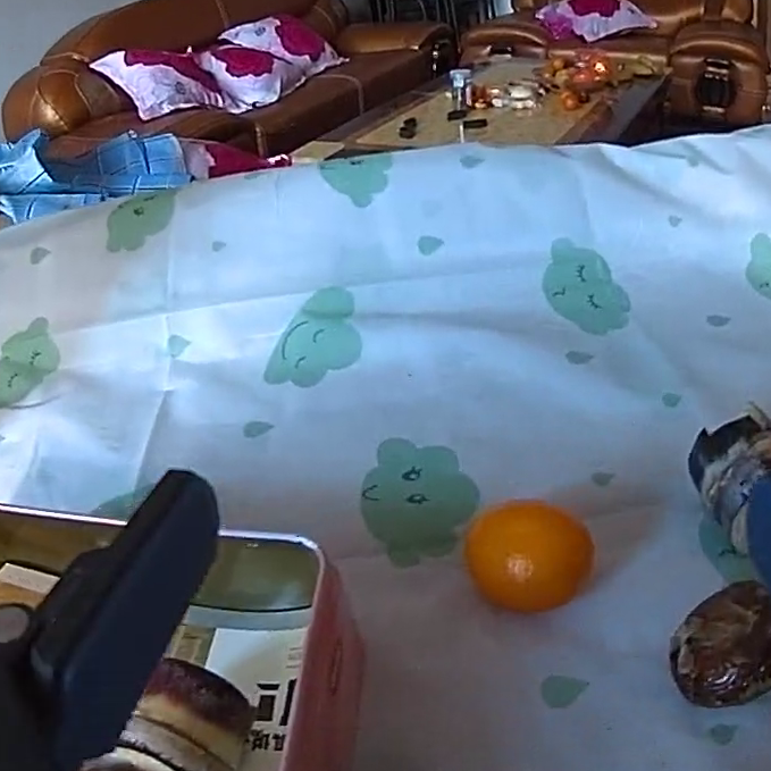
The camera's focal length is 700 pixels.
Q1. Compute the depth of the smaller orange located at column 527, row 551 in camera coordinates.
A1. 196 millimeters from the camera.

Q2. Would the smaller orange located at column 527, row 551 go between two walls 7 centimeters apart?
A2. Yes.

